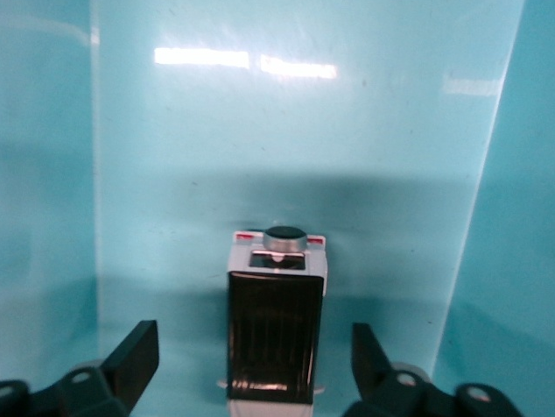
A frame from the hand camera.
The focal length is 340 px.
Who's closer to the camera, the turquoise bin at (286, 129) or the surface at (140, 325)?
the surface at (140, 325)

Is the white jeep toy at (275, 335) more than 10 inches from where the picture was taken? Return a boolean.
false

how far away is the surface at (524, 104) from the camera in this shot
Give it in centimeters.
16.2 centimeters

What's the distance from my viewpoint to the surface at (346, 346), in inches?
8.4 inches

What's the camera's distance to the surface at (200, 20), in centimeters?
17.4 centimeters

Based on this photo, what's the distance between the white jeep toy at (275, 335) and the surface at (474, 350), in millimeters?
110 millimeters

